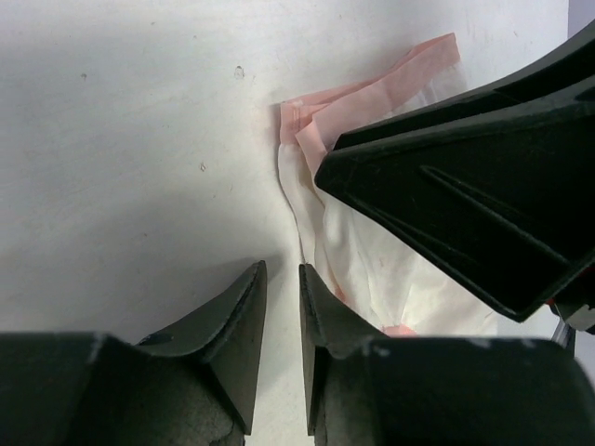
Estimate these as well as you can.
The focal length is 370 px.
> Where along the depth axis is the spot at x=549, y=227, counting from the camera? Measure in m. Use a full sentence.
The spot at x=549, y=227 has a depth from the camera of 0.102 m.
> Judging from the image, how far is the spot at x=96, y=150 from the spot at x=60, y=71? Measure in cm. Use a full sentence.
The direct distance between the spot at x=96, y=150 and the spot at x=60, y=71 works out to 2.2 cm.
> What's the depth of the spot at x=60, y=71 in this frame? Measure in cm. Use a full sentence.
The z-distance from the camera to the spot at x=60, y=71 is 9.7 cm.
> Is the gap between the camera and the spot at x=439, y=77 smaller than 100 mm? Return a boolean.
False
